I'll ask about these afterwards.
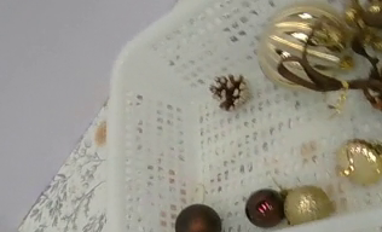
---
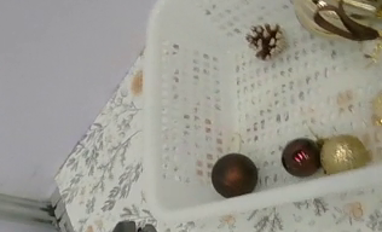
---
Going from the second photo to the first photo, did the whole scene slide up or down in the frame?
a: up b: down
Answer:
b
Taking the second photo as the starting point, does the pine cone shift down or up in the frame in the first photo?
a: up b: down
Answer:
b
